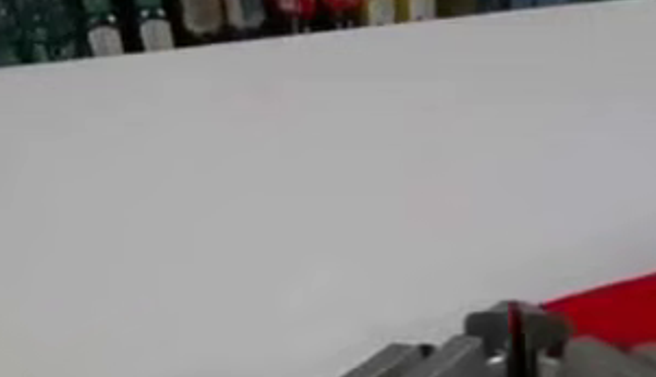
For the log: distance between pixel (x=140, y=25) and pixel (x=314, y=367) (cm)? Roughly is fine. 97cm
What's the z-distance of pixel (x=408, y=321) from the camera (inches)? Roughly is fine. 9in
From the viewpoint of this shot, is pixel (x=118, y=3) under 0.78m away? No
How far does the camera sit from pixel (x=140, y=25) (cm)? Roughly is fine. 110cm
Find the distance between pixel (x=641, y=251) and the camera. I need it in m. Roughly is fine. 0.24m
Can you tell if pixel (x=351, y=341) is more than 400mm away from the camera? No
